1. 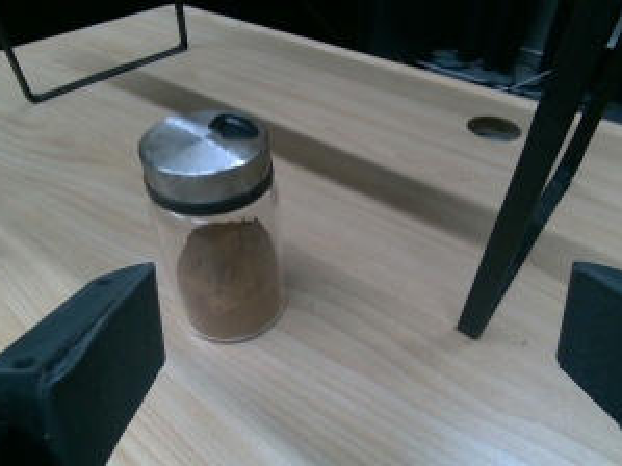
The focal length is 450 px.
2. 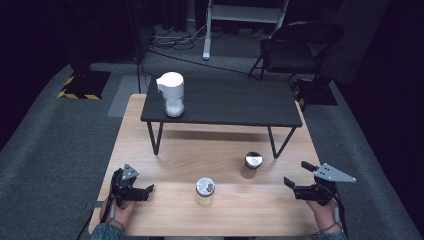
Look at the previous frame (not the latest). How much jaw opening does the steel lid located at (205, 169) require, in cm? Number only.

4.9

